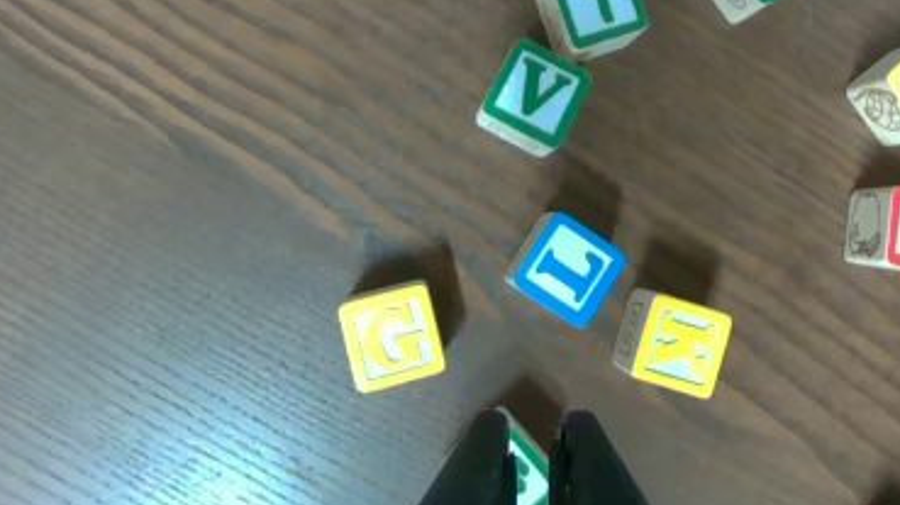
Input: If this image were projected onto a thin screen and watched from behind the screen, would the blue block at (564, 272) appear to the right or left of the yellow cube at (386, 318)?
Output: left
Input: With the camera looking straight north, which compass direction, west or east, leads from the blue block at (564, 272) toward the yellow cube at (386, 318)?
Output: west
